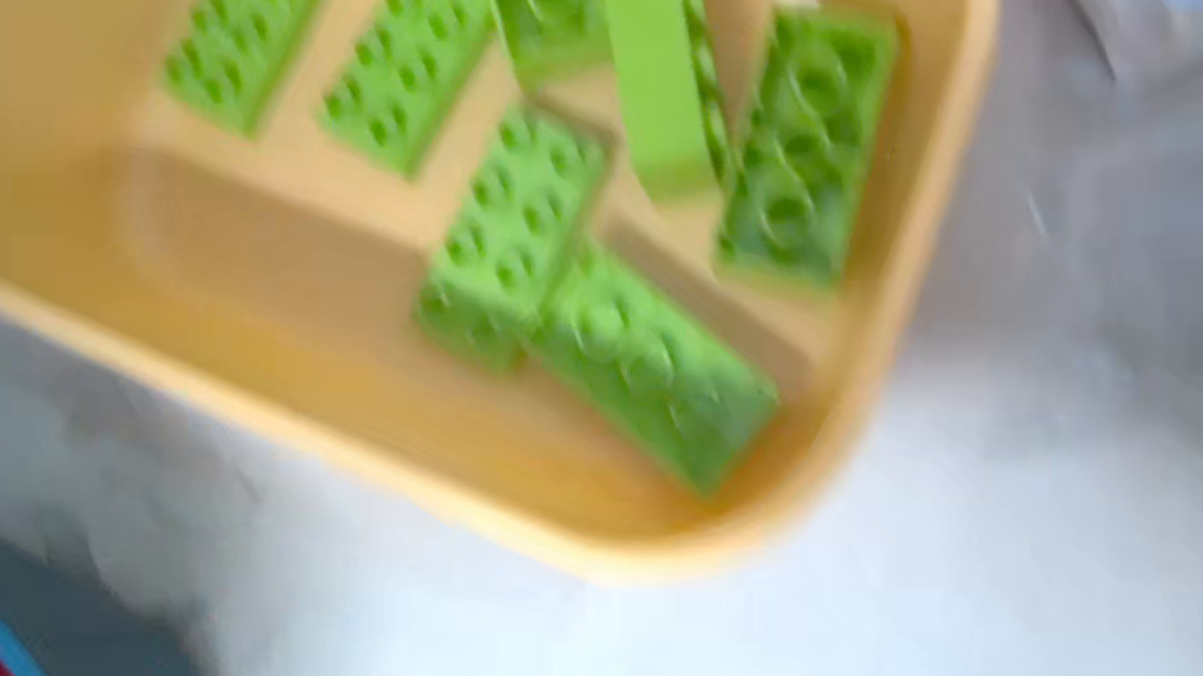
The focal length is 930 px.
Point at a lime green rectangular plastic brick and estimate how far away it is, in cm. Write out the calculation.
Pixel: (624, 347)
Edges: (553, 290), (746, 445)
Apparent size = sqrt((746 - 553)^2 + (445 - 290)^2) = 248 px
Real size: about 6.5 cm
Depth = focal length * real size / apparent size = 930 * 6.5 / 248 = 24.4 cm
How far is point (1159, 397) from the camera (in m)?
0.232
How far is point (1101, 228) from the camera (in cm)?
24.0
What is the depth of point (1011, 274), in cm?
24.3
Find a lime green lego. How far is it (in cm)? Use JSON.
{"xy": [246, 31], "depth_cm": 27.9}
